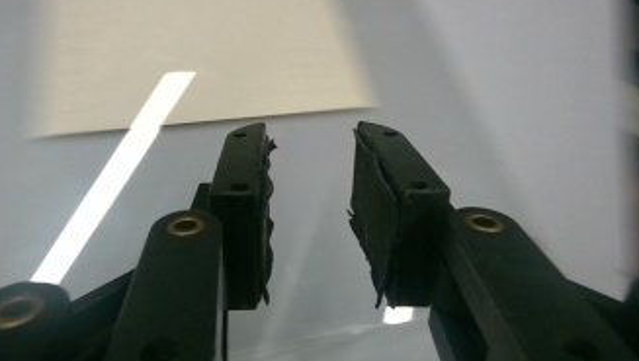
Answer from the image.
(1) What's the distance from my viewpoint to the spot at x=194, y=32? (in inches) Number only.
Solution: 7.4
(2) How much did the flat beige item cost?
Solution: The photo doesn't show what the beige item cost, so I can't tell.
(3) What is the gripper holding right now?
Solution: Nothing, it's empty.
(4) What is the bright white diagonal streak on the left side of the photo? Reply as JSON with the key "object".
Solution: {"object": "reflection of a light"}
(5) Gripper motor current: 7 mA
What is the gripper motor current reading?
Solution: The gripper motor current is 7 mA.
